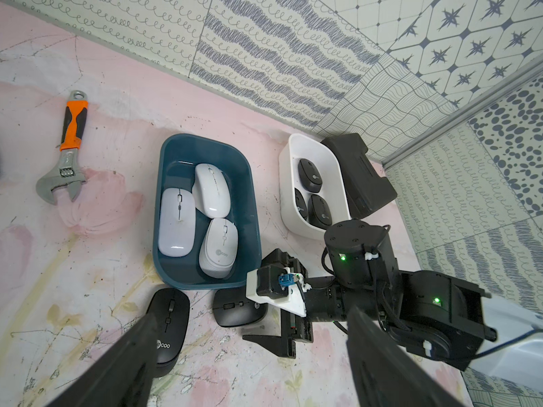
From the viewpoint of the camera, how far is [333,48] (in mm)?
552

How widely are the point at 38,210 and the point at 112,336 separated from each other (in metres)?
0.18

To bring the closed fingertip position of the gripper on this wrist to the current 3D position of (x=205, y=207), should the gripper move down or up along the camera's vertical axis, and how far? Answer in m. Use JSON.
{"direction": "up", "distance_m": 0.043}

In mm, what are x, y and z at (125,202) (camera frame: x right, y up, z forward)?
(-234, 1, 347)

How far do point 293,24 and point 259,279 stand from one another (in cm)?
50.7

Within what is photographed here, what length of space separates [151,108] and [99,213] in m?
0.23

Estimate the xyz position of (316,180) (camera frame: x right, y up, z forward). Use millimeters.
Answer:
(111, 55, 590)

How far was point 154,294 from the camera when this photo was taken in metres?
0.30

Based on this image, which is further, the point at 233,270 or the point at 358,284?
the point at 233,270

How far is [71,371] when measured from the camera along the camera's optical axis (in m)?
0.24

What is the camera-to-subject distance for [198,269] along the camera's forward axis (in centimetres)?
36.8

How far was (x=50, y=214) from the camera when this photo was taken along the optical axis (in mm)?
286

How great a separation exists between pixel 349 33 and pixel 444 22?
0.699 ft

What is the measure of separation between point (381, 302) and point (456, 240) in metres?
0.66

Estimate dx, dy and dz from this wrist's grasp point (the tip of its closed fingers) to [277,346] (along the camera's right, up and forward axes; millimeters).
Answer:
(14, -132, 217)

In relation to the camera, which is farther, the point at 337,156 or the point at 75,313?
the point at 337,156

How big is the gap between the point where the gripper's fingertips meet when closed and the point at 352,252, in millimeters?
201

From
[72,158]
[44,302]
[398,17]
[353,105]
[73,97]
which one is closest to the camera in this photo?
[44,302]

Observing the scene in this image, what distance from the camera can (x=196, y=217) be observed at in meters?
0.41

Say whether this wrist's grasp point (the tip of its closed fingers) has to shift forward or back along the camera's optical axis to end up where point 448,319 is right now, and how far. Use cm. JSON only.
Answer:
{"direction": "forward", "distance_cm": 15.3}

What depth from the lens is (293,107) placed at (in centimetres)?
68.4

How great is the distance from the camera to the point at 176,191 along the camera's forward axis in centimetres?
37.8

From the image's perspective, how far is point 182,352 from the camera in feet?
1.02

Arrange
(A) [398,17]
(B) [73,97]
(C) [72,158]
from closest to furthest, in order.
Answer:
(C) [72,158]
(B) [73,97]
(A) [398,17]

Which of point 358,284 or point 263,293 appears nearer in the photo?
point 263,293

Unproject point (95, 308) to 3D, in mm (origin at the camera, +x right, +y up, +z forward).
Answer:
(-226, -125, 277)

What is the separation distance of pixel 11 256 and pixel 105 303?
11.8 cm
